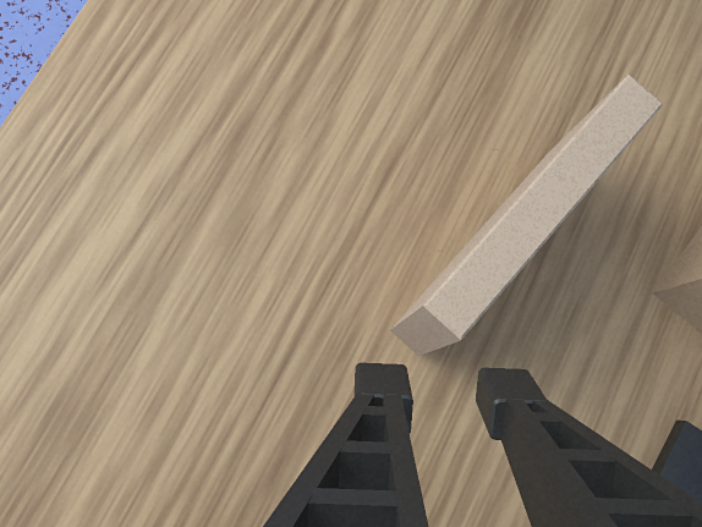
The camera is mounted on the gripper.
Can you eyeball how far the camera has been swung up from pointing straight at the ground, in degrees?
13
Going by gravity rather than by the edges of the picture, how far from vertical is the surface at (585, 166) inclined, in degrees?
90
